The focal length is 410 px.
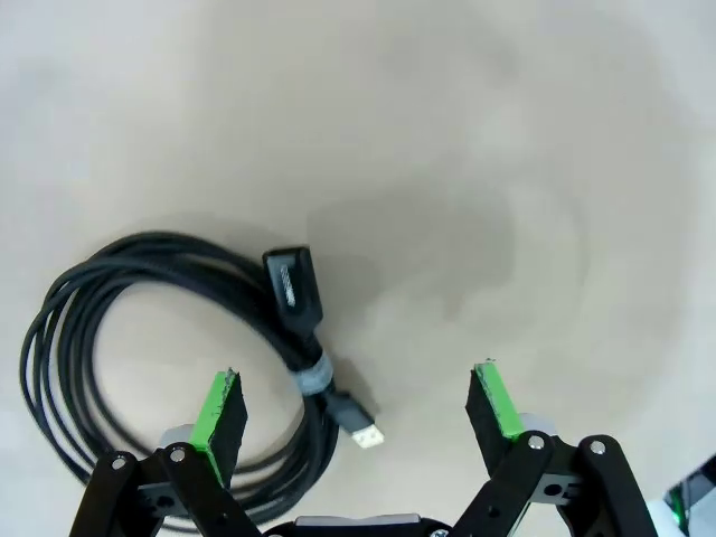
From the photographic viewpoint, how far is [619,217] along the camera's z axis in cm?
18.3

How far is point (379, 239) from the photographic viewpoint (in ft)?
0.56

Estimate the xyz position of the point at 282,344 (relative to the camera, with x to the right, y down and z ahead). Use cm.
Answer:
(-2.9, 2.7, 15.6)

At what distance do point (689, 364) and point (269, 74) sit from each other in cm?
32.5

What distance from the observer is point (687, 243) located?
195 millimetres

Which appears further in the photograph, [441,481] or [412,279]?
[441,481]

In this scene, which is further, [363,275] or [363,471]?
[363,471]

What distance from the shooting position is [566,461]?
91 millimetres

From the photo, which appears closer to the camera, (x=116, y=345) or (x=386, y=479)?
(x=116, y=345)

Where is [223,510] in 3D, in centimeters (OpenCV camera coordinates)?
(-2.9, 5.2, 7.5)

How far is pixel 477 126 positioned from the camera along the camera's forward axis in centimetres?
16.3

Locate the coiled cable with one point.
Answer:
(180, 337)

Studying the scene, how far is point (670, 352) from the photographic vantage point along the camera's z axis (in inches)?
8.43

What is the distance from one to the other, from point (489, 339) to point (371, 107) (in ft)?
0.39

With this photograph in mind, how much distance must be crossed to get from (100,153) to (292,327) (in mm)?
112

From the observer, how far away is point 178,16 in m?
0.14

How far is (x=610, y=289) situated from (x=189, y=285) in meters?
0.21

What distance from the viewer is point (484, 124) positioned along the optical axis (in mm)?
163
